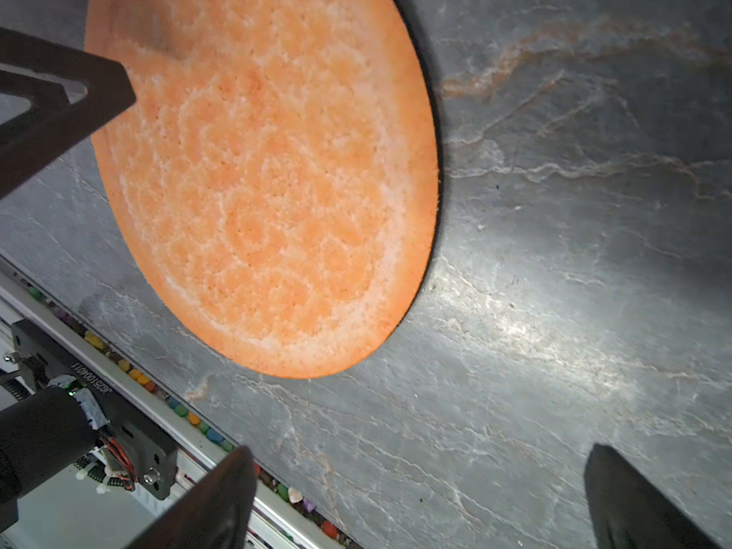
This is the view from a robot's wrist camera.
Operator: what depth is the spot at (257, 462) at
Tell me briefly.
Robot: Approximately 26.9 cm.
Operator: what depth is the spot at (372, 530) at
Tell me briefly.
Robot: Approximately 23.3 cm.
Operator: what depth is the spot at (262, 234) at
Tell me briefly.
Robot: Approximately 18.5 cm.
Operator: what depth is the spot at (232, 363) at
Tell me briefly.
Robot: Approximately 24.3 cm.
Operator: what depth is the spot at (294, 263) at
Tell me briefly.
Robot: Approximately 18.2 cm.
